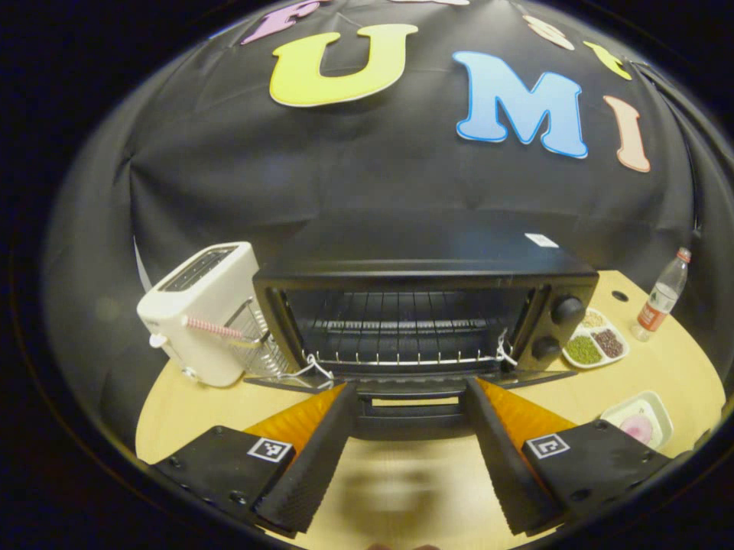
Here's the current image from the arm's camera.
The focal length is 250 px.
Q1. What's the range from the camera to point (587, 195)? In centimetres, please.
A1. 39.7cm

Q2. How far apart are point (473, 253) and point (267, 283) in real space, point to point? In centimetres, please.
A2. 19.8cm

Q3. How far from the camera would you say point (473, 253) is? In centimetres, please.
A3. 21.8cm

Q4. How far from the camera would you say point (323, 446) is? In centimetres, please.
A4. 8.0cm

